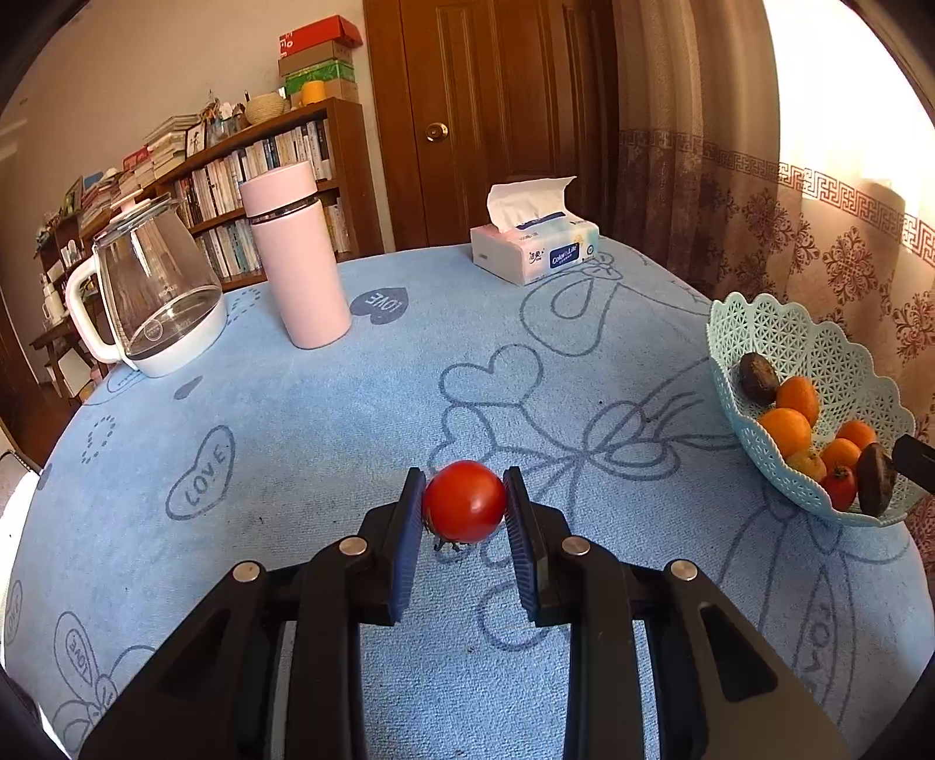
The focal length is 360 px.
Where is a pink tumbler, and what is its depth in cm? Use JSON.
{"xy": [284, 212], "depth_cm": 22.8}
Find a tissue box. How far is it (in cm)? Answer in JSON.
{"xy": [537, 249], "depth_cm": 33.9}
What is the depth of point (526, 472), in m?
0.189
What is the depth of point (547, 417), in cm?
21.6
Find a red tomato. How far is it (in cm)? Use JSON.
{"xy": [466, 500], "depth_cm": 10.4}
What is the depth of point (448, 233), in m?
1.200
